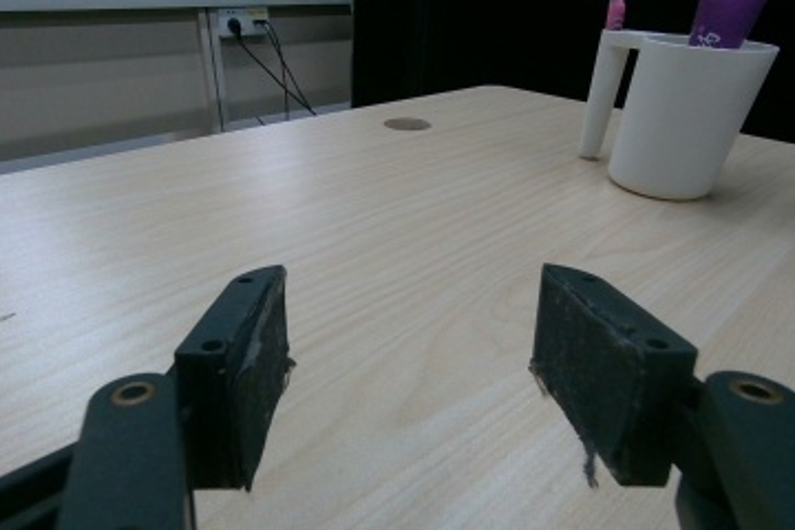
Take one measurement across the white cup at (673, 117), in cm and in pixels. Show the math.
Real span ≈ 9.6 cm
Endpoints: (658, 198), (688, 46)
Apparent span = √((688 − 658)² + (198 − 46)²) = 155 px
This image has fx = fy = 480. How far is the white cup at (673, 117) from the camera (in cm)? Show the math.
Distance from the camera = focal length × real span / apparent span = 480 × 9.6 / 155 = 29.7 cm
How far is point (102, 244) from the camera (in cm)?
26.1
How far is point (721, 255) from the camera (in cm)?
27.2
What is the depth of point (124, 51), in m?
1.358
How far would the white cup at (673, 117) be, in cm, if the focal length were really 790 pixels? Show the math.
Distance from the camera = focal length × real span / apparent span = 790 × 9.6 / 155 = 48.9 cm
